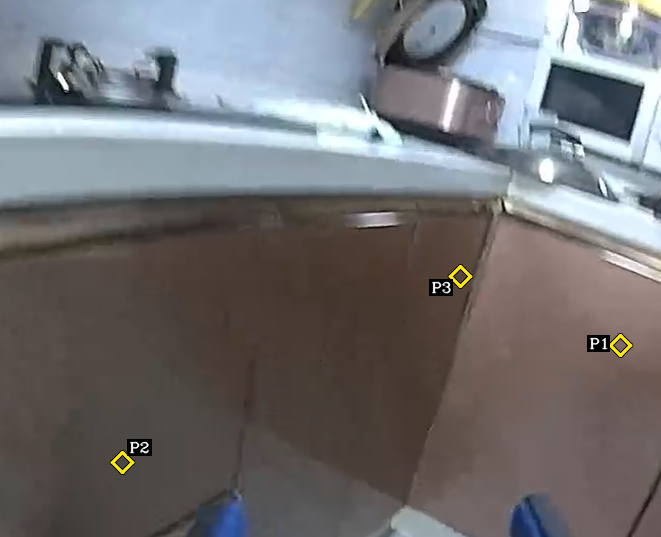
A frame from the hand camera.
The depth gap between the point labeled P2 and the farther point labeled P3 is 54.4 cm.
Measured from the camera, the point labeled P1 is 96.6 cm away.
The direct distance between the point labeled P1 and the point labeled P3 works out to 30.1 cm.
